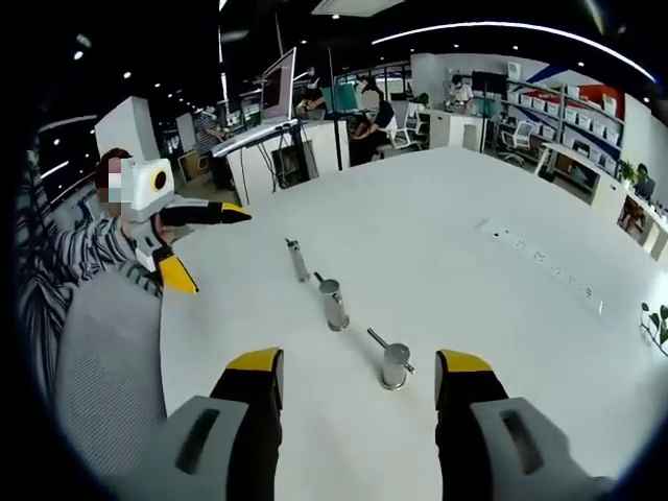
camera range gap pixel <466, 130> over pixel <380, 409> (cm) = 255.2
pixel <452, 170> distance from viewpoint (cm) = 60.1
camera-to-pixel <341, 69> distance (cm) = 134.2
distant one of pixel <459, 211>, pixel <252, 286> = pixel <459, 211>
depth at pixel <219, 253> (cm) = 38.5
